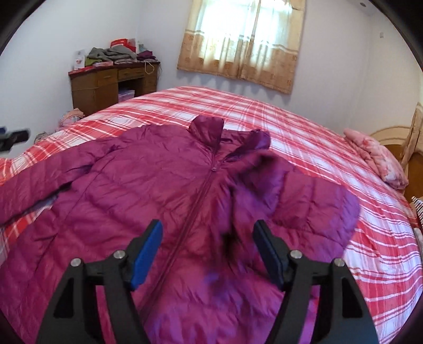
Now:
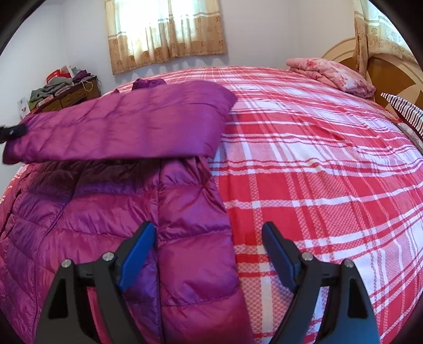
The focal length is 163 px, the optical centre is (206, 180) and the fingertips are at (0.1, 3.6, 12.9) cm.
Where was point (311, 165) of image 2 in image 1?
[355, 273]
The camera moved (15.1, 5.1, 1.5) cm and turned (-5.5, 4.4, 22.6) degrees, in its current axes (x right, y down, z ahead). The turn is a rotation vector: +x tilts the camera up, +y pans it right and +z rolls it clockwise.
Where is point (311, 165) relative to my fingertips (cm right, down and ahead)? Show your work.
In image 1: (355, 273)
Lens distortion: too large to triangulate
Depth ≈ 16.2 cm
Right of the camera ≈ 12.3 cm
Down from the camera ≈ -1.8 cm
Offset = (right, down, depth) - fingertips = (12.3, -1.8, 16.2) - (0.1, 3.6, 12.9) = (12.2, -5.4, 3.3) cm
Between the fingers? no
